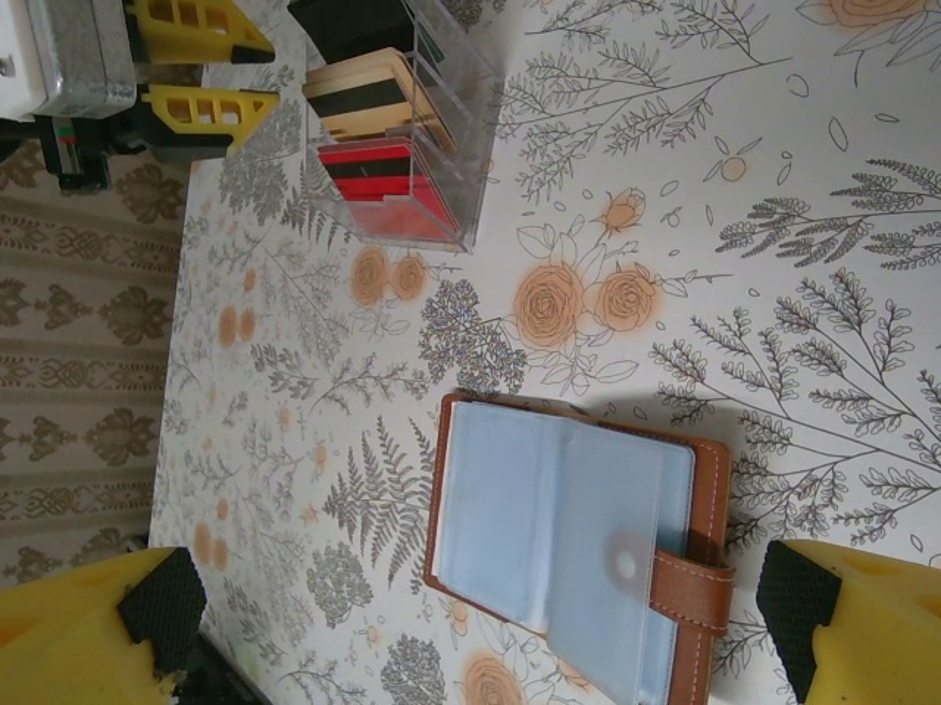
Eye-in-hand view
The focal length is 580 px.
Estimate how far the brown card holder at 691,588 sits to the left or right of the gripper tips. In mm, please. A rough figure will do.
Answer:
71 millimeters to the right
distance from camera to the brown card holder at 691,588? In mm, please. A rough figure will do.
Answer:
188 millimeters
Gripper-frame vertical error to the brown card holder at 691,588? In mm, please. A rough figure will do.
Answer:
79 millimeters down
